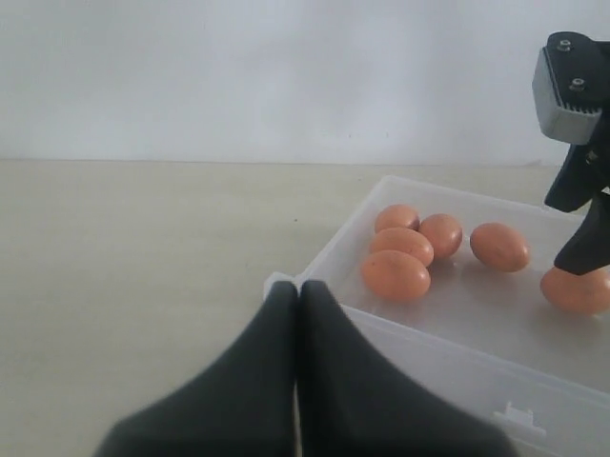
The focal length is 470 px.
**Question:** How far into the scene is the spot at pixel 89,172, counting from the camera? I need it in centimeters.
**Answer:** 65.3

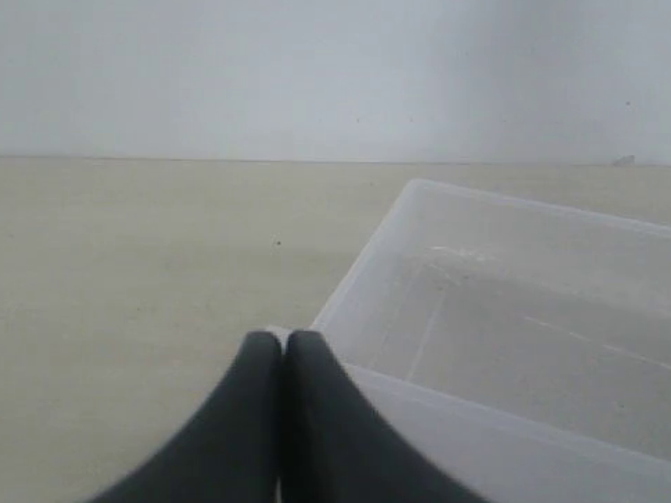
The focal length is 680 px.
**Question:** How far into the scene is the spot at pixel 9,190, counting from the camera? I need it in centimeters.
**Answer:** 61.0

